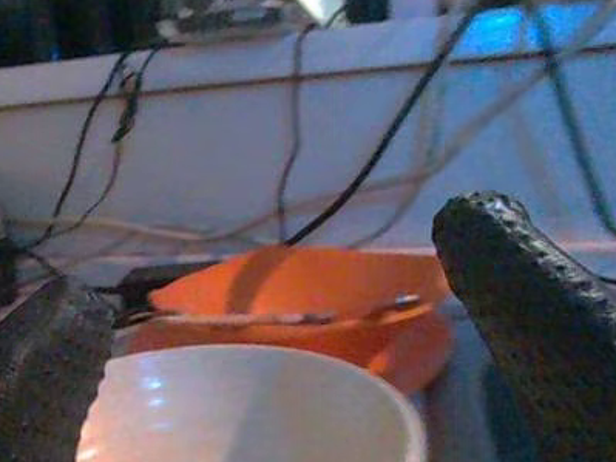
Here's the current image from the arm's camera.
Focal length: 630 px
**Does the camera see pixel 300,257 at a greater distance than pixel 604,400?**
Yep

**depth of pixel 236,10
A rough figure will do.**
Approx. 53 centimetres

**Work out how far pixel 482,180 is from the camera's viewpoint. A rough figure will do.**
Approx. 57 centimetres

**i need the depth for pixel 434,166
A rough figure will do.**
Approx. 58 centimetres

